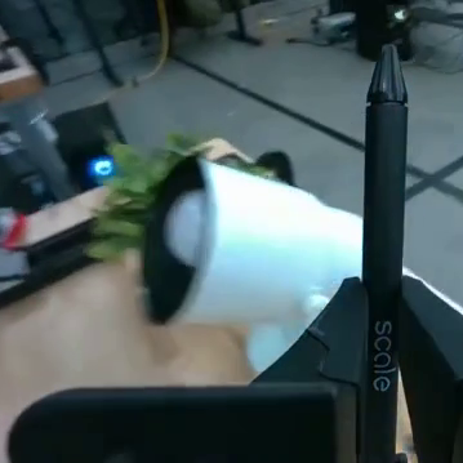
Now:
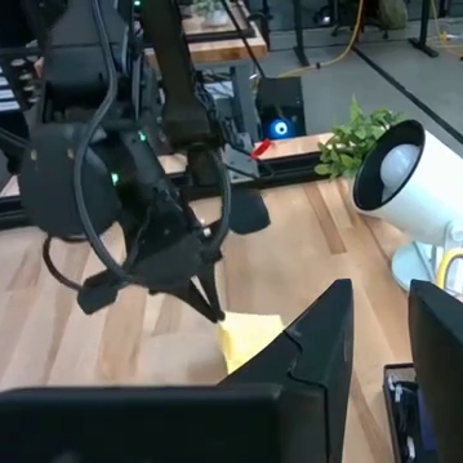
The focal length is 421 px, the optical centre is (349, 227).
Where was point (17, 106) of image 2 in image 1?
out of view
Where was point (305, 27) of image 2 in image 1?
[105, 44]
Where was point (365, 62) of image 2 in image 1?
[188, 67]
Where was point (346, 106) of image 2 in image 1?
[179, 119]
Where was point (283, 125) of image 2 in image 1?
[105, 164]
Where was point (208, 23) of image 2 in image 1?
out of view
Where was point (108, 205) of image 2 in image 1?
out of view
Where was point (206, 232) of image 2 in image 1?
out of view
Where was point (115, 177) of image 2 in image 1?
out of view
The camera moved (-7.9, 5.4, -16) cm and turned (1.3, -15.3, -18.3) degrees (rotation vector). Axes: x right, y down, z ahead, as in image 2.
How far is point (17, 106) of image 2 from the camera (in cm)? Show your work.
Match in image 1: out of view, so can't triangulate
Depth: about 151.2 cm
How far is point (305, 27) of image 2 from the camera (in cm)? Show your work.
Match in image 1: (105, 44)
Lens distortion: small
With the camera's turn undone = (105, 44) rotated by (-1.3, 15.3, 18.3) degrees = (297, 27)
Shift in x = 297 - 305 = -8 px, too small to triangulate
Depth: about 494.3 cm
